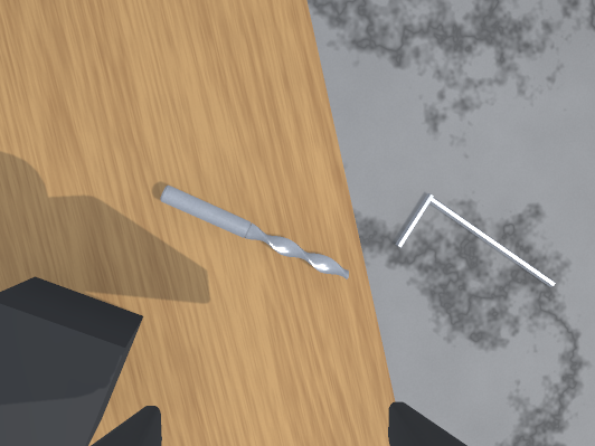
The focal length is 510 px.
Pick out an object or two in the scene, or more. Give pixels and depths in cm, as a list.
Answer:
- cube [37,373]: 14.8 cm
- hex key [473,230]: 21.0 cm

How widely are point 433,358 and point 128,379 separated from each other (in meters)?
0.122

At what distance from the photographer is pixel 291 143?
19.9 centimetres

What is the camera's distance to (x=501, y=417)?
0.719 ft

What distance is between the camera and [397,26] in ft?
0.669

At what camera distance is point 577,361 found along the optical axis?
0.734ft

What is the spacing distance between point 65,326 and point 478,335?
159 millimetres

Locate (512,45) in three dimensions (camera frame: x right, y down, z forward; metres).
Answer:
(0.087, -0.072, 0.212)

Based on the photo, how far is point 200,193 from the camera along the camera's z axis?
7.64 inches

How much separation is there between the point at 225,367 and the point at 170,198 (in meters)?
0.069

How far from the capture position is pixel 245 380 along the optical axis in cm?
20.0

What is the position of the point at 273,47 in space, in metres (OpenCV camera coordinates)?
(-0.009, -0.067, 0.196)

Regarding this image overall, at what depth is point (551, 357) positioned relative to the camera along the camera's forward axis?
22.2 centimetres

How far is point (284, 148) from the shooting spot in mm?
198

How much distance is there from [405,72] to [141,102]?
103mm
